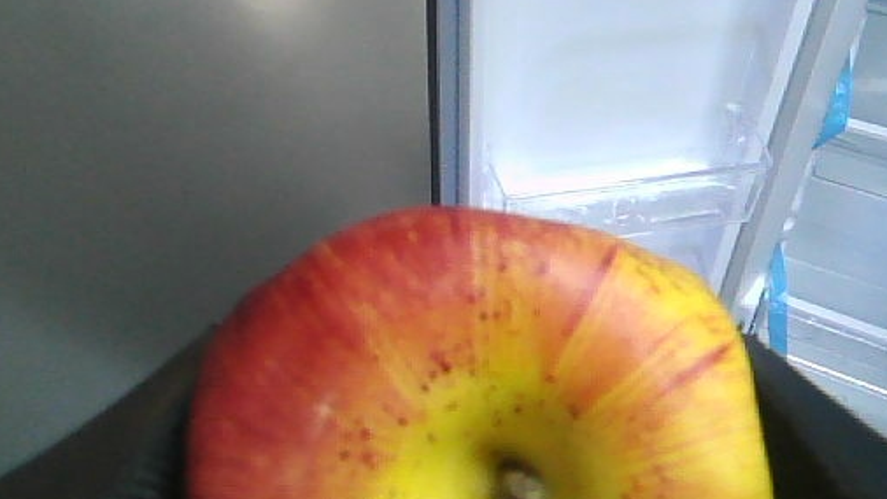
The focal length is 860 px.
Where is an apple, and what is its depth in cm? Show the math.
Position in the image: (475, 414)
Edges: (191, 414), (756, 414)
Size in the image = 756 - 191 = 565 px
Real size: about 5.8 cm
Depth = focal length * real size / size in the image = 860 * 5.8 / 565 = 8.8 cm
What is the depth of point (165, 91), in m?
2.148
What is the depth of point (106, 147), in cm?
199.0
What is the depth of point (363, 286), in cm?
9.1
